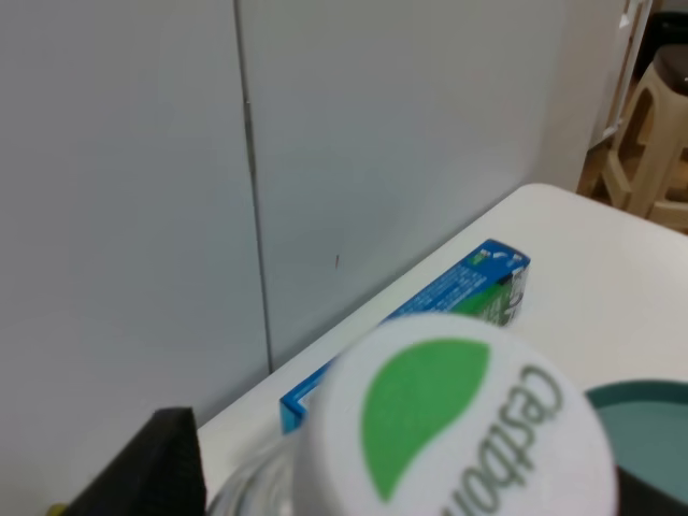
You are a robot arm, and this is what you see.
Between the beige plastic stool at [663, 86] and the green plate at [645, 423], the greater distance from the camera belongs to the beige plastic stool.
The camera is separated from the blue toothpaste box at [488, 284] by 46.7 cm.
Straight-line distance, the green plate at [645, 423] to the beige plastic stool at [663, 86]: 89.5 cm.
